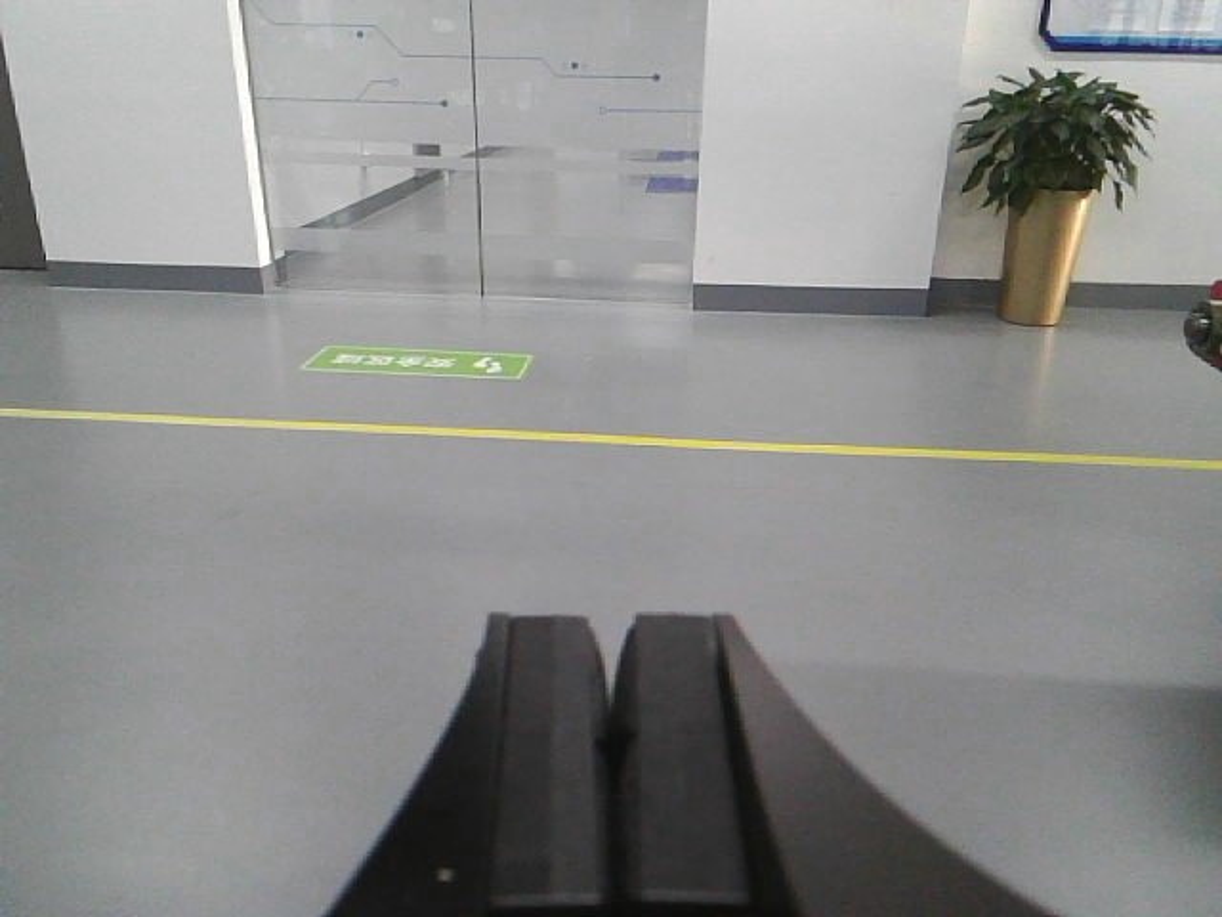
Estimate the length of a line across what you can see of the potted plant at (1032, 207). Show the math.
Physical size ≈ 90.7 cm
Edges: (1002, 316), (1070, 74)
Size in pixels = √((1070 − 1002)² + (316 − 74)²) = 251 px
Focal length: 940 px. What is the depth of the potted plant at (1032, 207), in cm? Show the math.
Depth = focal length × physical size ÷ size in pixels = 940 × 90.7 ÷ 251 = 339.7 cm
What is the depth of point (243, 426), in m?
2.651
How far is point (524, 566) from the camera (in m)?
1.932
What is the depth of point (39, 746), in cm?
144.0
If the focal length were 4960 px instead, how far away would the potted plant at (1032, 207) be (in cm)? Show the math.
Depth = focal length × physical size ÷ size in pixels = 4960 × 90.7 ÷ 251 = 1792.3 cm
